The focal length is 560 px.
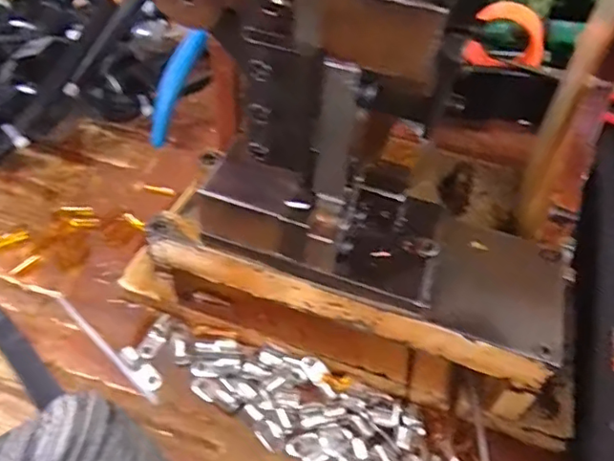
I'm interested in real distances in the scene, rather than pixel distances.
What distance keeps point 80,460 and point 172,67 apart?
269mm

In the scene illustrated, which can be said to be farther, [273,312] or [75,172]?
[75,172]

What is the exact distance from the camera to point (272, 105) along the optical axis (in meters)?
0.226

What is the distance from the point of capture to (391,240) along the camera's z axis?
32.1 centimetres

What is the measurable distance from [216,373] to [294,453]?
0.071 metres

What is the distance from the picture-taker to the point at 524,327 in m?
0.307

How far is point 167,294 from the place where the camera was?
37.4cm

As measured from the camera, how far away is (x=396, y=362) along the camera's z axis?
14.00 inches

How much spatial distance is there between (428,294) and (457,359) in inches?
1.57

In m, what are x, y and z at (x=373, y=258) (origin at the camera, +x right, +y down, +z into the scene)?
(0.037, 0.016, 0.313)

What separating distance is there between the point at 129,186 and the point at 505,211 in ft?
1.031

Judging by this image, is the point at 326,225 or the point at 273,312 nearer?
the point at 326,225

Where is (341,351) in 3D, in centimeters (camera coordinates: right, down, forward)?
(2.2, 7.8, 36.1)

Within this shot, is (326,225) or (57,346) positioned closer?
(326,225)

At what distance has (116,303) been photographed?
38.9 cm

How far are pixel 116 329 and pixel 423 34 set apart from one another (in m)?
0.280

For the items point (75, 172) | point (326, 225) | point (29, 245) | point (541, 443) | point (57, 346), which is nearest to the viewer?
point (326, 225)

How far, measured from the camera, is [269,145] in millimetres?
241

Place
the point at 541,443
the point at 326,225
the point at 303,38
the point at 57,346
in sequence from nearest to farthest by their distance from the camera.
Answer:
the point at 303,38 → the point at 326,225 → the point at 541,443 → the point at 57,346

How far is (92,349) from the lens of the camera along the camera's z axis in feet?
1.199

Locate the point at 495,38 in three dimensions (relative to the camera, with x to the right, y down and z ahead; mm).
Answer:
(211, -215, 628)

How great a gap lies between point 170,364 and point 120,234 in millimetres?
123

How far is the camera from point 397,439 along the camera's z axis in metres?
0.329
